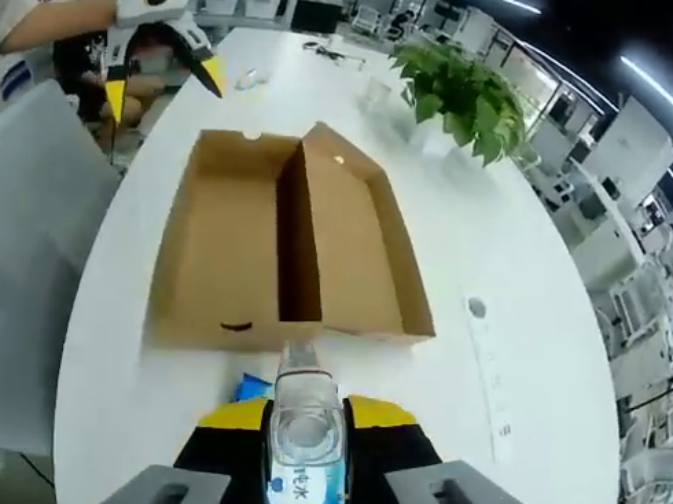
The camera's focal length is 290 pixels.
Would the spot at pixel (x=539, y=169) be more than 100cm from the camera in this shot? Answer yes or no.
Yes.
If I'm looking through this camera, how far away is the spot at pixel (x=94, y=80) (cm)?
~74.2cm.
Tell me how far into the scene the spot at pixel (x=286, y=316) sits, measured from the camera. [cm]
~33.2cm.
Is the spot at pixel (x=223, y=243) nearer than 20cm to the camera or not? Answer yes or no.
No.
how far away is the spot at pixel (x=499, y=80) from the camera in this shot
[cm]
~51.4cm.
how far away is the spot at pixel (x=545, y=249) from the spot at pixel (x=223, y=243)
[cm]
~81.3cm.
